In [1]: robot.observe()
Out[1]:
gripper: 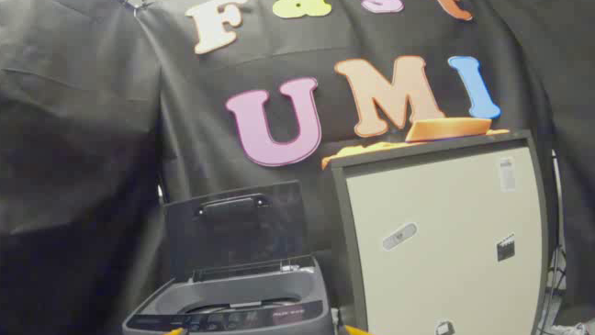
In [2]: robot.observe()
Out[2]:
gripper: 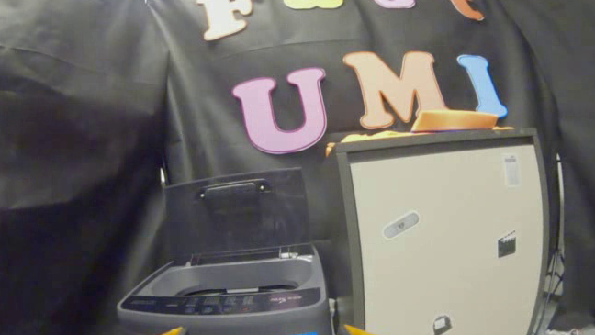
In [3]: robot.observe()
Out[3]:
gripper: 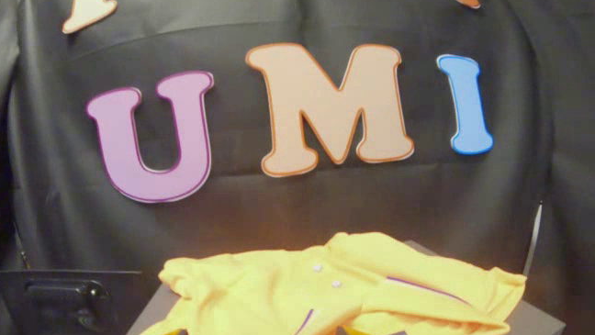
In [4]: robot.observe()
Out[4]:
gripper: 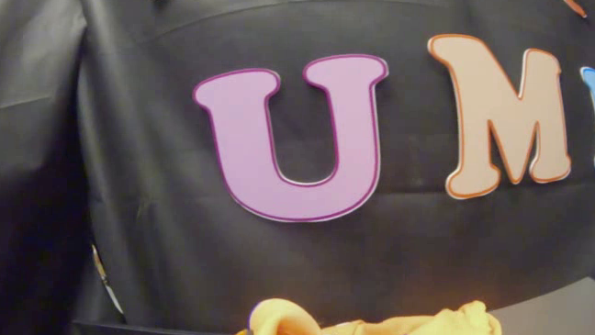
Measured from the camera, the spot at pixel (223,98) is 0.479m away.
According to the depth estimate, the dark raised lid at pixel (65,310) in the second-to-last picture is 0.322m from the camera.
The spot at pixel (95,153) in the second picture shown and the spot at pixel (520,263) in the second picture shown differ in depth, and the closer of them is the spot at pixel (520,263) in the second picture shown.
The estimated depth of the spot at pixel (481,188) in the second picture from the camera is 0.390m.
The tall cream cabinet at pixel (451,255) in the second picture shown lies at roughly 0.384m from the camera.
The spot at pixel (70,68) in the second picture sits 0.514m from the camera.
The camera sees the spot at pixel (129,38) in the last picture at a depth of 0.445m.
